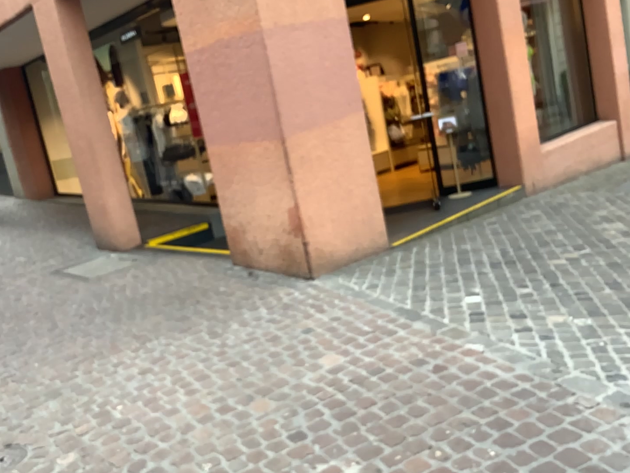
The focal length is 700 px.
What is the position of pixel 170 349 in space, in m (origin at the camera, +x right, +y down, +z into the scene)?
(-0.87, 0.68, 4.21)

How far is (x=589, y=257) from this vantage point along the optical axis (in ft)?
15.9

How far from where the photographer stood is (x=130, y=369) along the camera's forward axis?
402 cm

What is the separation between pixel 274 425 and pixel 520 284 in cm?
204

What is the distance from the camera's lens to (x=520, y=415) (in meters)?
2.80

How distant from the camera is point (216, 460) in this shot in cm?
289

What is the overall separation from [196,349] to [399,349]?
124 centimetres

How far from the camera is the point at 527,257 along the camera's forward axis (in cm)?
503

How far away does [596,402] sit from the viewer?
2.80 meters

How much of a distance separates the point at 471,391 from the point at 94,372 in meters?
2.21

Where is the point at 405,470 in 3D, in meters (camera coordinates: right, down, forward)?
(0.33, 0.85, 2.58)

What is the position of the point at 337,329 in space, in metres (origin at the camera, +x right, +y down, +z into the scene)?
(0.13, 0.54, 4.09)

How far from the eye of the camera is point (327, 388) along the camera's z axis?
3350mm

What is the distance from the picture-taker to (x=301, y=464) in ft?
9.01

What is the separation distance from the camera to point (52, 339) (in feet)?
15.7
